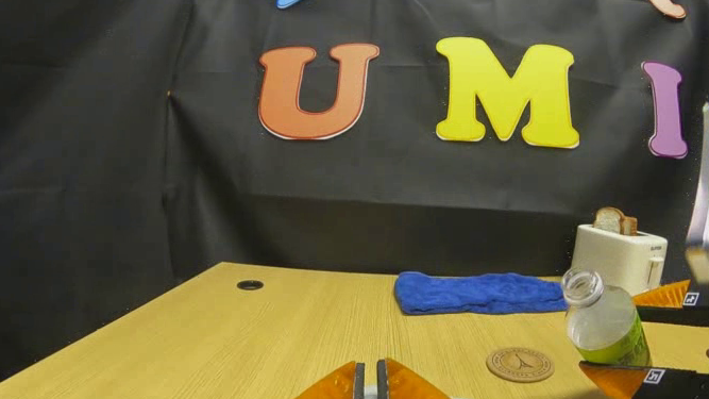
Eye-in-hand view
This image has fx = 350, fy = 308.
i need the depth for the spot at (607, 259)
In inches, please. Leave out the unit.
19.2
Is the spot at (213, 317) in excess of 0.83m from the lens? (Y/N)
N.
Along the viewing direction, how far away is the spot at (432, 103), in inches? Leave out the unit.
29.3
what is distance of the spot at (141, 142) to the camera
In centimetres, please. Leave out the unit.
74.9
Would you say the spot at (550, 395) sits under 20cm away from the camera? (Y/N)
N.
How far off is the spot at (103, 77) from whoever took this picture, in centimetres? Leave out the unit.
61.2
